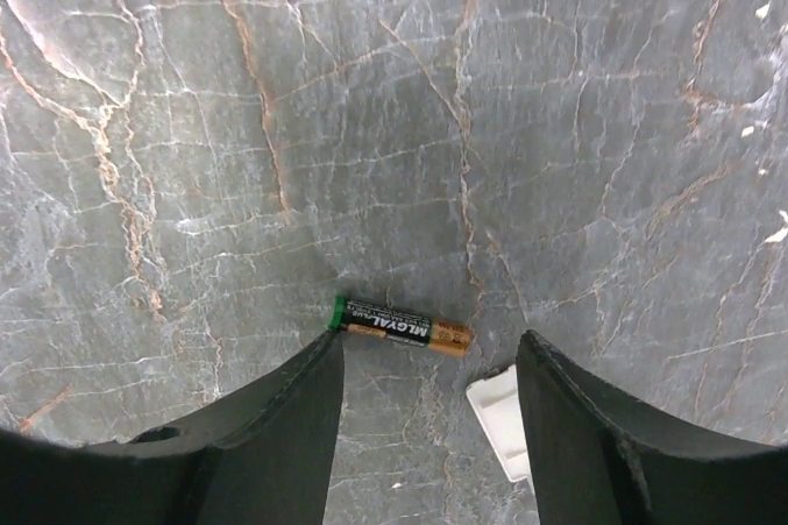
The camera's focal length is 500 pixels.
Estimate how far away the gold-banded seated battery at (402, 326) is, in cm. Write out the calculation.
Actual size ≈ 4.3 cm
Edge pixels: (333, 311), (469, 342)
Apparent size = sqrt((469 - 333)^2 + (342 - 311)^2) = 139 px
Distance from the camera = focal length * actual size / apparent size = 500 * 4.3 / 139 = 15.5 cm
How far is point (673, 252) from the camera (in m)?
0.161
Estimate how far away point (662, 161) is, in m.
0.145
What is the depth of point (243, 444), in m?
0.071
